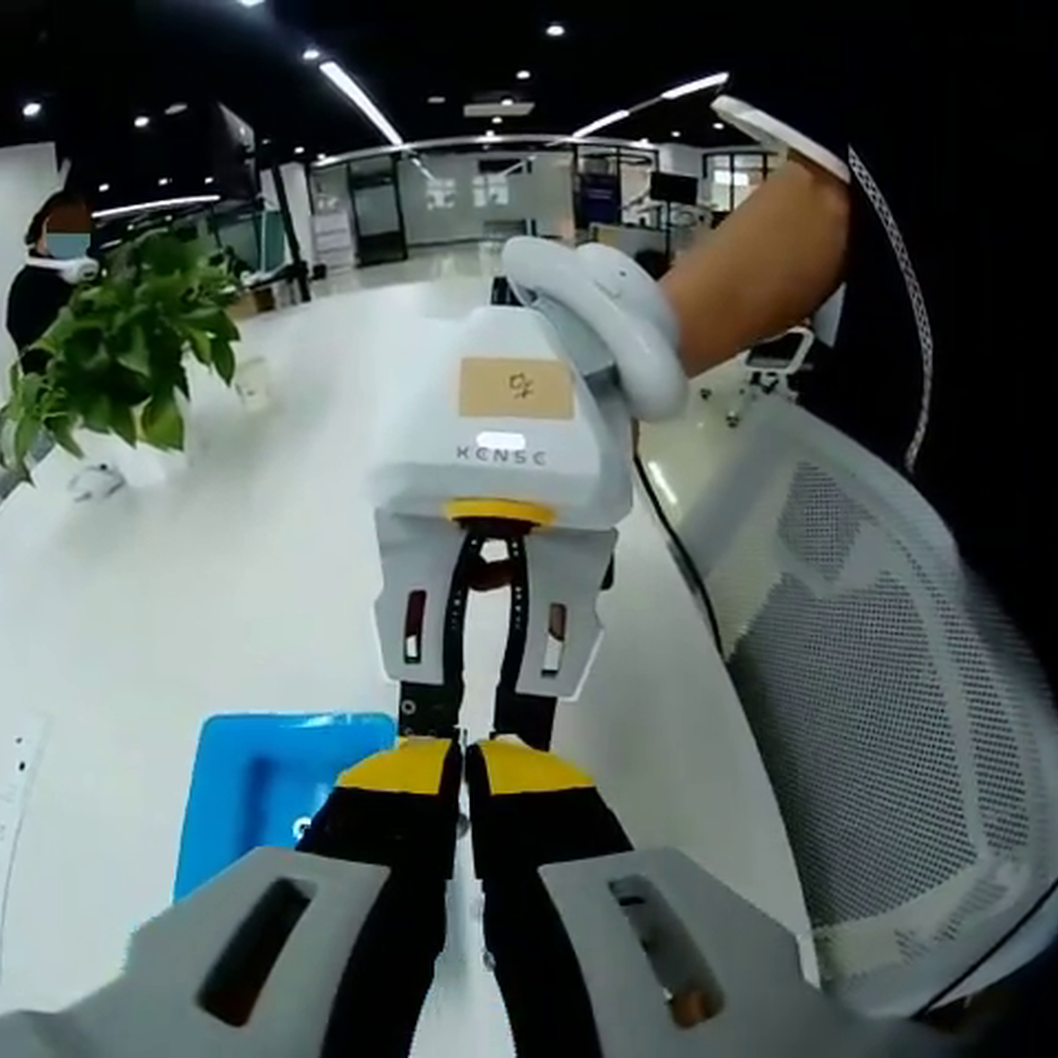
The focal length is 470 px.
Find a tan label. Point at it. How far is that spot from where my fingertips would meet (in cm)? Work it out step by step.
Where the fingertips would meet: pixel (474, 749), depth ≈ 11.6 cm
Tan label: pixel (499, 386), depth ≈ 10.0 cm
Ahead = object depth - fingertip depth = 10.0 - 11.6 = -1.6 cm
Right of the fingertips ≈ 0.5 cm
Down from the fingertips ≈ -9.1 cm
Total distance = sqrt(ahead^2 + right^2 + down^2) = sqrt((-1.6)^2 + 0.5^2 + (-9.1)^2) = 9.3 cm
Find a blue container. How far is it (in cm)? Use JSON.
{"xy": [267, 770], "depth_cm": 25.6}
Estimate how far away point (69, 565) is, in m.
0.448
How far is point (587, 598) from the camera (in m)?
0.159
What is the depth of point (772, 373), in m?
1.752
